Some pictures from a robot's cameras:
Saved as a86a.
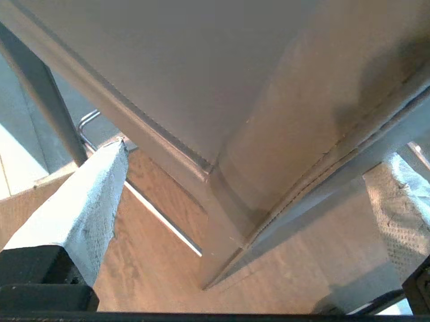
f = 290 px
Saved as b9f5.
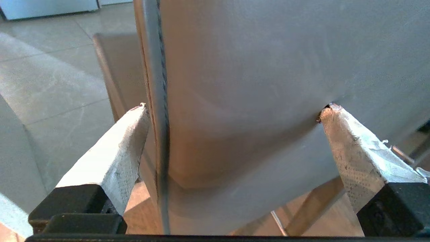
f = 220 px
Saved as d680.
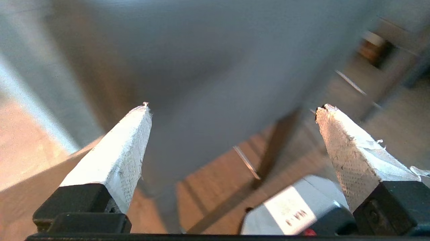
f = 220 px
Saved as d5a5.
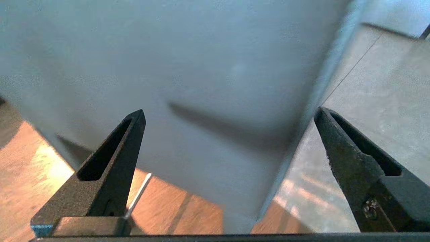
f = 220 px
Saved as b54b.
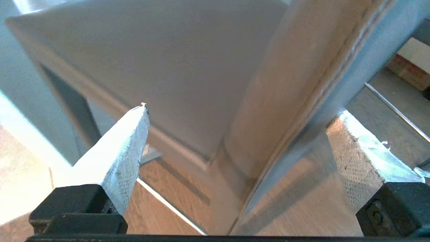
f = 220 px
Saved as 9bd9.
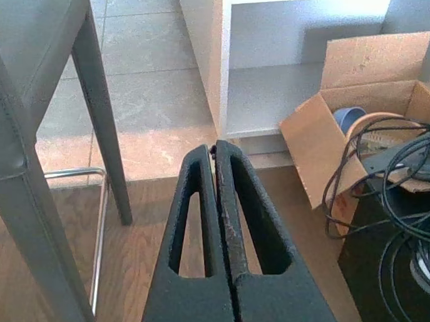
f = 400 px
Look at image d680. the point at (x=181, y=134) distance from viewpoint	22 centimetres
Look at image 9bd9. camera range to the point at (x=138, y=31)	172 centimetres
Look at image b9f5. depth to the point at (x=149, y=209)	75 centimetres
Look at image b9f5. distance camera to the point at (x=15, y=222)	45 centimetres
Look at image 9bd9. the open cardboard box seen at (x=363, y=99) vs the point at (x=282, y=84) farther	the point at (x=282, y=84)
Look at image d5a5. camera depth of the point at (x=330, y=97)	113 centimetres
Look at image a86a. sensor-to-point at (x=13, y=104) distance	60 centimetres
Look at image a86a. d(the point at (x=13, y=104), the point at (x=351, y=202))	90 centimetres
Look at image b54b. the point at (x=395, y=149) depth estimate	102 centimetres
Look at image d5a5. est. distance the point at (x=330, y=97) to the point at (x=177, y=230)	97 centimetres
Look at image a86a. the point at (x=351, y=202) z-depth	87 centimetres
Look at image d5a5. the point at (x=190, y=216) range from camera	72 centimetres
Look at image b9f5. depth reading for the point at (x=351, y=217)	88 centimetres
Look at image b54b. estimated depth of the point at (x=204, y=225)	70 centimetres
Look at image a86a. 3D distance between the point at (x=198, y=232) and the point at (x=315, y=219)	34 centimetres
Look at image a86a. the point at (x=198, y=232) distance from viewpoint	75 centimetres
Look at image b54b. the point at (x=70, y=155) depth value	59 centimetres
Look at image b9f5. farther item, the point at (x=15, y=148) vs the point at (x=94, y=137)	the point at (x=94, y=137)
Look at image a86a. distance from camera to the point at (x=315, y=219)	83 centimetres
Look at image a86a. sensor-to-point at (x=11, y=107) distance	58 centimetres
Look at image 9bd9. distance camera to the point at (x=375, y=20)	116 centimetres
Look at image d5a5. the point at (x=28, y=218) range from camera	73 centimetres
